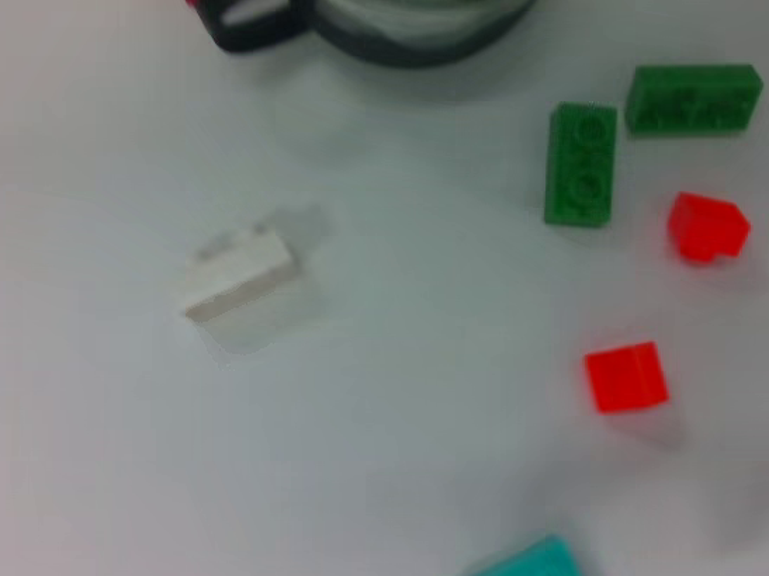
What's the distance from my viewpoint to the white block seen at (238, 276)? (Unit: inches) Round it. Reply in plain English. Around 9 in.
